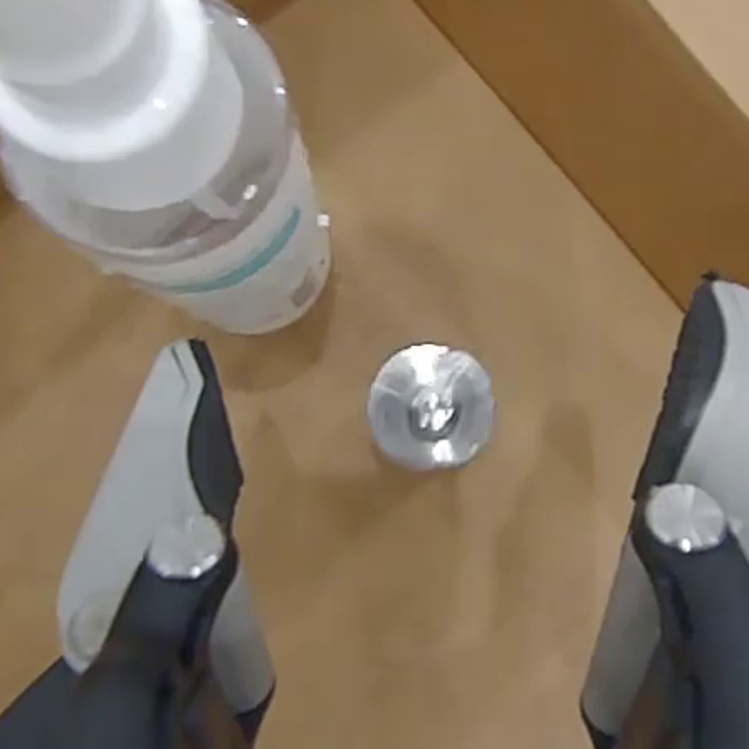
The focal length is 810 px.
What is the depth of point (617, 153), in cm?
18.5
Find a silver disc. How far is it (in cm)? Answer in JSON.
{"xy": [434, 403], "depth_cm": 19.7}
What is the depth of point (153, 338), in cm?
19.7
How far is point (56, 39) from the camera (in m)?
0.076
